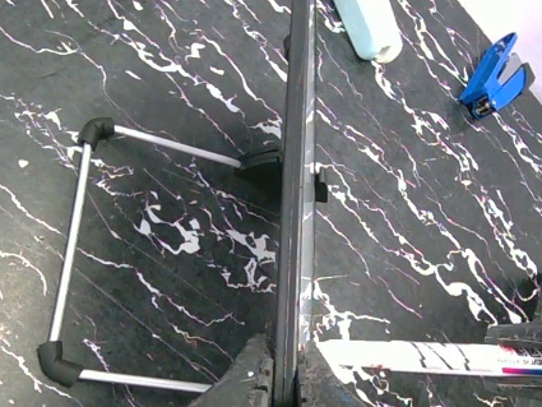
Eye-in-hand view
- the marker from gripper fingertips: 5 centimetres
